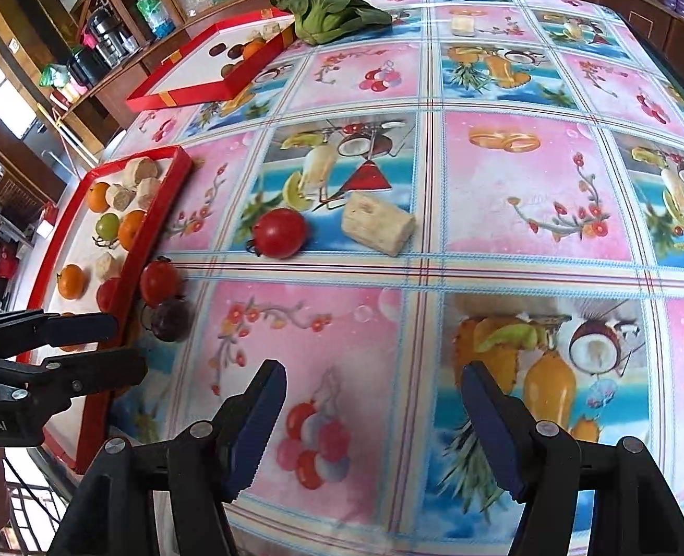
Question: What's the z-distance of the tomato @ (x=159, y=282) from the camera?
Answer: 196mm

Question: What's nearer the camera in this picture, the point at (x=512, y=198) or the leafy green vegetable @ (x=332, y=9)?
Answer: The point at (x=512, y=198)

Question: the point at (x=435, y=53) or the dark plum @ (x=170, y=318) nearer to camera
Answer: The dark plum @ (x=170, y=318)

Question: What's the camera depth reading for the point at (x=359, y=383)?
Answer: 156mm

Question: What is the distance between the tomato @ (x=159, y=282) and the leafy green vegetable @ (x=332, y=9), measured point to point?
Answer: 361mm

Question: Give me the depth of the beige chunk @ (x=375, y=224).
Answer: 160mm

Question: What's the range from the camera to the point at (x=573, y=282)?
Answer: 144mm

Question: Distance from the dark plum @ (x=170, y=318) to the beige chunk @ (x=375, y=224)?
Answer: 141mm

